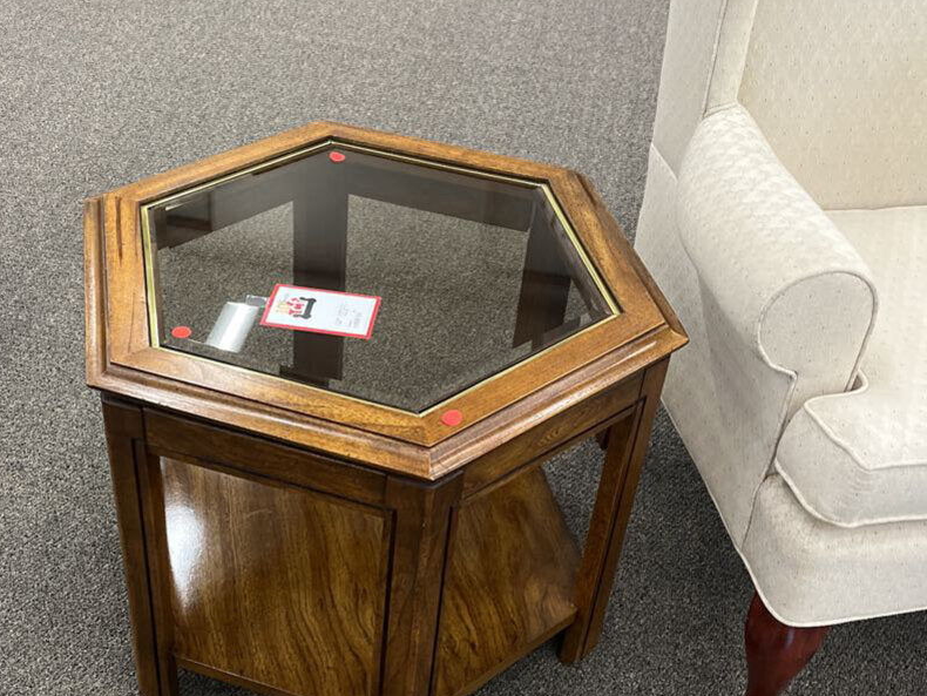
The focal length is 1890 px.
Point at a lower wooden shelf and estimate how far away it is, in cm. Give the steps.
Position in the image: (333, 578)
Edge pixels: (168, 582), (572, 589)
Apparent size = √((572 − 168)² + (589 − 582)²) = 404 px
True size ≈ 47.4 cm
Depth = focal length × true size ÷ apparent size = 1890 × 47.4 ÷ 404 = 221.7 cm
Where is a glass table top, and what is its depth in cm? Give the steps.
Position in the image: (366, 274)
Edge pixels: (146, 263), (604, 285)
Apparent size = √((604 − 146)² + (285 − 263)²) = 459 px
True size ≈ 48.6 cm
Depth = focal length × true size ÷ apparent size = 1890 × 48.6 ÷ 459 = 200.1 cm
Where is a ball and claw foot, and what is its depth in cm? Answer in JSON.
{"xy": [763, 684], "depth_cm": 207.7}
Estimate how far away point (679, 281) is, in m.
2.295
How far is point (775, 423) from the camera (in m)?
1.995
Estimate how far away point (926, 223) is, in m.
2.273
